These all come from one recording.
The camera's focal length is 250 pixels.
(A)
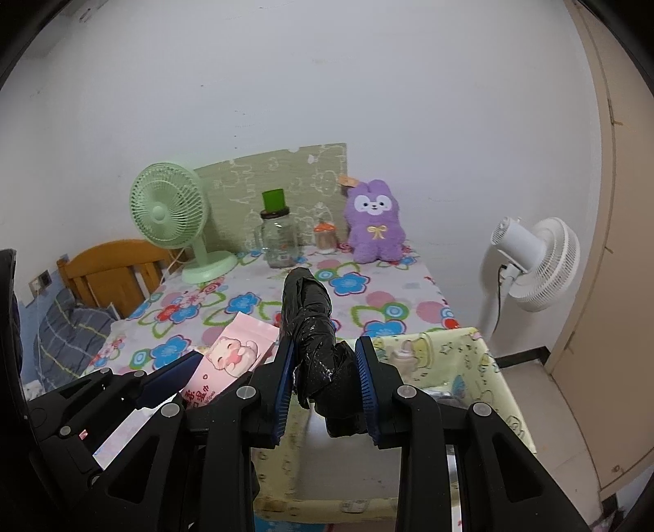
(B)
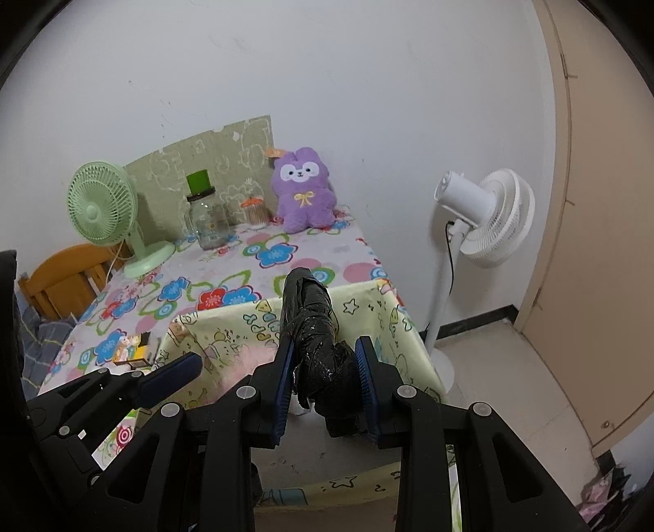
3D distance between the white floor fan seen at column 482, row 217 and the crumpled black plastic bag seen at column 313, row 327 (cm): 61.6
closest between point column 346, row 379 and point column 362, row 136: point column 346, row 379
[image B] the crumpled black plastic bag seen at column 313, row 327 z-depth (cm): 11.0
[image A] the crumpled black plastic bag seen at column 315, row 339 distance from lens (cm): 10.3
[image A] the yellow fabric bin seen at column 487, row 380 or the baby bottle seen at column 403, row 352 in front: yellow fabric bin
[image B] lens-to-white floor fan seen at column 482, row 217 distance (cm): 53.6
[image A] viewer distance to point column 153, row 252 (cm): 72.1
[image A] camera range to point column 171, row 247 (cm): 53.4
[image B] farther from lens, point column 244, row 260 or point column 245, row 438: point column 244, row 260
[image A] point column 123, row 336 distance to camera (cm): 41.2
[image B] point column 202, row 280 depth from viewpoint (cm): 44.0
